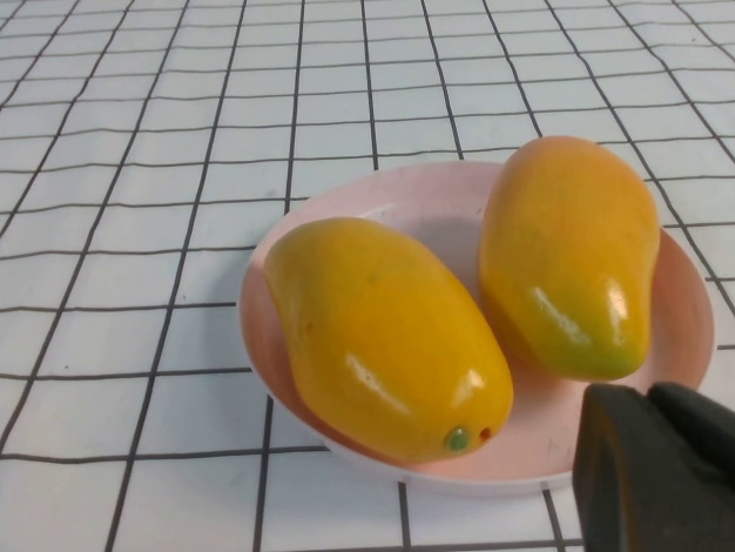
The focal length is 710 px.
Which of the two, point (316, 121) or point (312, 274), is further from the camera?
point (316, 121)

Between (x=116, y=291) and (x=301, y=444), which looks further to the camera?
(x=116, y=291)

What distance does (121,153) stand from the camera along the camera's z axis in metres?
0.42

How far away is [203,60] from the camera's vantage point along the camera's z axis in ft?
1.67

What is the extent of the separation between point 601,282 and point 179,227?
218 mm

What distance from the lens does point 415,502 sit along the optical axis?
9.39 inches

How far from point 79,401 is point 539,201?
0.19 meters

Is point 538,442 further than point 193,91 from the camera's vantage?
No

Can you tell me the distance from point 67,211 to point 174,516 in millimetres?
200

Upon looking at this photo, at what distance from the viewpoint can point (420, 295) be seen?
0.23 meters

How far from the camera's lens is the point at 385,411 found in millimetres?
208

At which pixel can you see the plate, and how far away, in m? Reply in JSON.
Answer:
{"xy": [685, 305], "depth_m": 0.284}

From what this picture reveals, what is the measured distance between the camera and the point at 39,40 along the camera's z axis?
21.57 inches

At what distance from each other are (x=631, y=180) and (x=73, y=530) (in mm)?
234

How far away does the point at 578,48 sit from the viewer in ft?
1.62

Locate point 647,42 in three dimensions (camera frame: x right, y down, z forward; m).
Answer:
(0.193, -0.161, 0.497)

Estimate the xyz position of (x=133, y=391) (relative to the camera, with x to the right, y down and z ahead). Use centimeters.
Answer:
(-9.3, 4.6, 28.1)

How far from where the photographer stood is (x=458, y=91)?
0.46 metres
